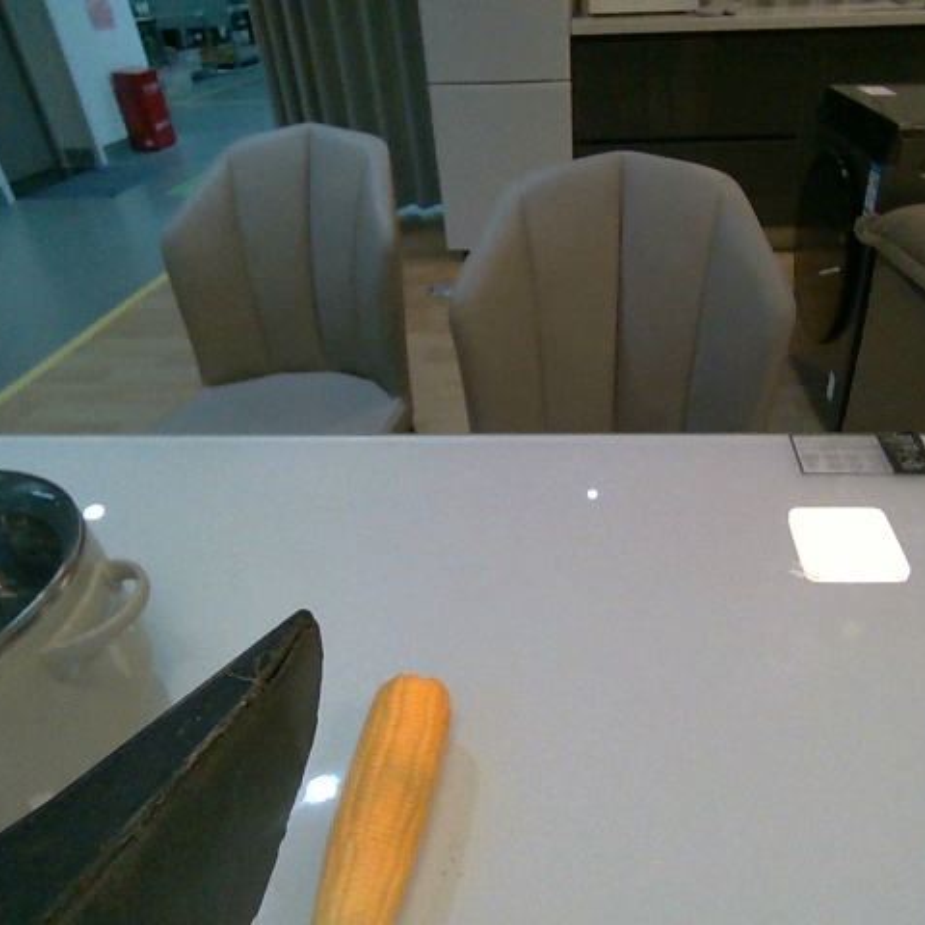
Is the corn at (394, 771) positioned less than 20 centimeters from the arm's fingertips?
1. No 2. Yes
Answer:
1
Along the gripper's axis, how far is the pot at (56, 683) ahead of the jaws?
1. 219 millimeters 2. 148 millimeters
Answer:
1
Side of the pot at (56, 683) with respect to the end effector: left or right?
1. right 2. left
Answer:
2
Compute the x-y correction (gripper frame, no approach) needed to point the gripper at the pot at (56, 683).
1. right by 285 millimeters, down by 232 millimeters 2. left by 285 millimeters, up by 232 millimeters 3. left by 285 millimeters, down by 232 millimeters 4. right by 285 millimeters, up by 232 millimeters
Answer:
3
